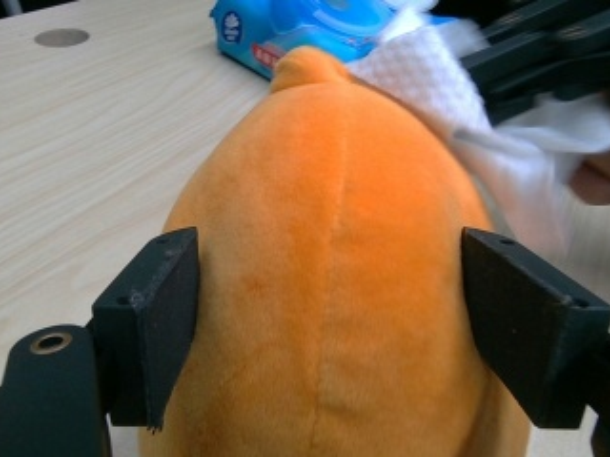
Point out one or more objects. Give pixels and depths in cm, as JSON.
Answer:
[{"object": "wipe", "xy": [429, 71], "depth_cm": 12.1}, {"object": "pack", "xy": [307, 25], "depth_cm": 31.4}]

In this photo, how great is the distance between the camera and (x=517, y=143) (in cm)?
12.5

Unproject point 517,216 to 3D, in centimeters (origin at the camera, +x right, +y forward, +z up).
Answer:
(6.6, 13.1, 0.4)

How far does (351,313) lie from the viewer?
0.257 feet

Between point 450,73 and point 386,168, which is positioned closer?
point 386,168

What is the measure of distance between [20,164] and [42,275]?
0.330 feet

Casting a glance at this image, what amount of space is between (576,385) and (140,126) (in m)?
0.30

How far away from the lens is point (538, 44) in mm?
123

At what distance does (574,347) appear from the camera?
0.208ft

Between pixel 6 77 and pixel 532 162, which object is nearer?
pixel 532 162

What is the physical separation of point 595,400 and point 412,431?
0.03 m

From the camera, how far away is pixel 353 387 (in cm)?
7.3

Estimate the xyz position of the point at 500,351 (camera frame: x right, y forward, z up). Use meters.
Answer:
(0.037, 0.079, -0.023)

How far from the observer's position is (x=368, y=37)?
1.028 ft

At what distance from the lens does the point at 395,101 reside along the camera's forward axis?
0.410ft

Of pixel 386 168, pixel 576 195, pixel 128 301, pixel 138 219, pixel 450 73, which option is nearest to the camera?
pixel 128 301

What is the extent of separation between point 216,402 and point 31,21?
0.51m

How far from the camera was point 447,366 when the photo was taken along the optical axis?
79 millimetres
